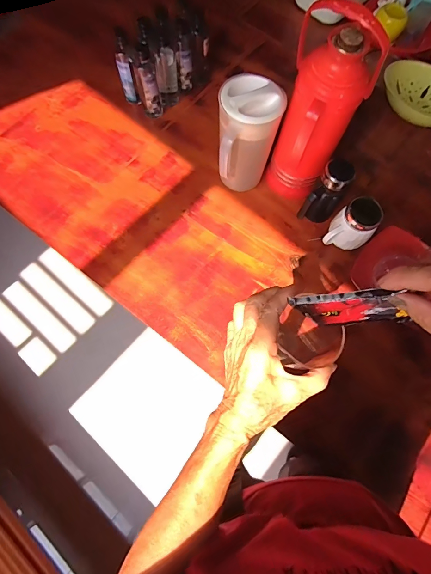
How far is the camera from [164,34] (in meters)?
0.77

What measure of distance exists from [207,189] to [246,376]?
0.63 metres

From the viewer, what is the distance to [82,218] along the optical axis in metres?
0.79

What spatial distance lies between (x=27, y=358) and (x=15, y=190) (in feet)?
2.11

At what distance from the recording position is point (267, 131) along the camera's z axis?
64.3 centimetres

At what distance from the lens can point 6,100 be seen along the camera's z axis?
899 mm

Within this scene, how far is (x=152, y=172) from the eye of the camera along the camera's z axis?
84.0 centimetres

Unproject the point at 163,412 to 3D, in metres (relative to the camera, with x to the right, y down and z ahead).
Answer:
(-0.182, 0.442, 1.154)

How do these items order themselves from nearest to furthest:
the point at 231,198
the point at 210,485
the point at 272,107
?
the point at 210,485, the point at 272,107, the point at 231,198

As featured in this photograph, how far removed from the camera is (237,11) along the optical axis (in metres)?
1.06

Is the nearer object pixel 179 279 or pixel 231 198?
pixel 179 279

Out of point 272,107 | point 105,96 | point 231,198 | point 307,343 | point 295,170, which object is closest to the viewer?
point 307,343

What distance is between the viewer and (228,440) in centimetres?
28.5

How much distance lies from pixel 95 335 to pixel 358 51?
3.723 feet

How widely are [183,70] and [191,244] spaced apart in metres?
0.47

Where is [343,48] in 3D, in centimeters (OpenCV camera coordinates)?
(20.4, -38.2, 52.6)

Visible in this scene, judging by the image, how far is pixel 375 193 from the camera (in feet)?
2.81

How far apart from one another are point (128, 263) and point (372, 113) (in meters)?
0.78

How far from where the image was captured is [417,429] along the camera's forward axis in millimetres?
666

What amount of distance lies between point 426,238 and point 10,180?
1.04m

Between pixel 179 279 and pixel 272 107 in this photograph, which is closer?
pixel 272 107

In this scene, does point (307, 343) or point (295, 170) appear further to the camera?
point (295, 170)

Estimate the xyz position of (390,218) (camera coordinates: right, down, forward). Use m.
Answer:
(0.449, -0.175, 0.846)
